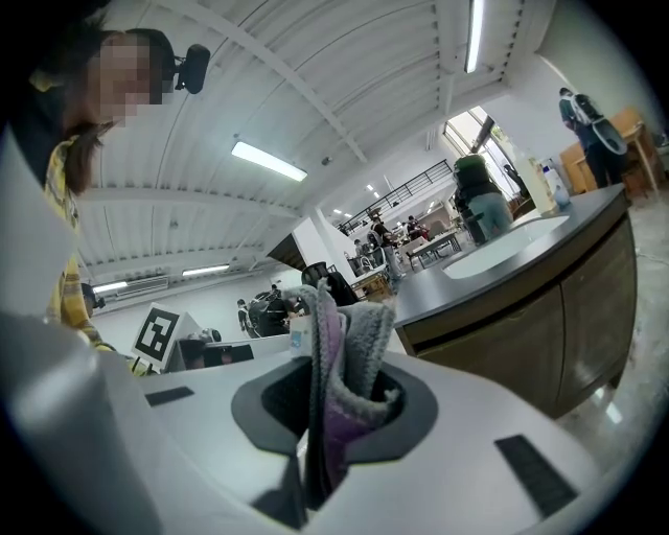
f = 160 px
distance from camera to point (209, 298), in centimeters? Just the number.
376.0
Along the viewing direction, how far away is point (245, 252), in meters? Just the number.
3.834
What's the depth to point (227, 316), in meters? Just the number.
3.982
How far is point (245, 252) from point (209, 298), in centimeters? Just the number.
177.2
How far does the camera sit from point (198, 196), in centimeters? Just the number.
166.9
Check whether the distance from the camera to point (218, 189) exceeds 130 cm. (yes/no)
yes
